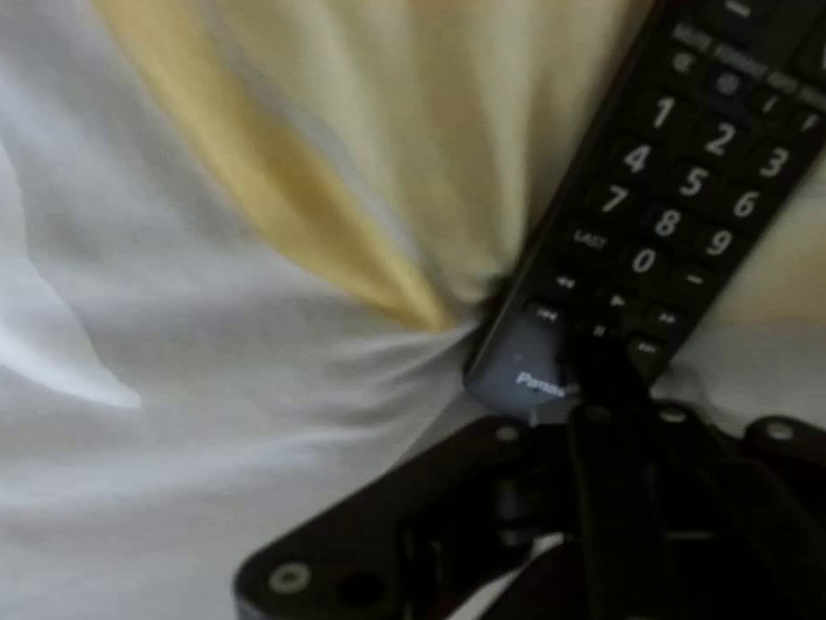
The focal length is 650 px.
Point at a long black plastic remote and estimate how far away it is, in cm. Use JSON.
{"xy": [749, 71], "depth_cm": 12.8}
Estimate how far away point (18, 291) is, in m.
0.151
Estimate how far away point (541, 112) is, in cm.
13.4
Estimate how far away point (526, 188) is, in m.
0.140
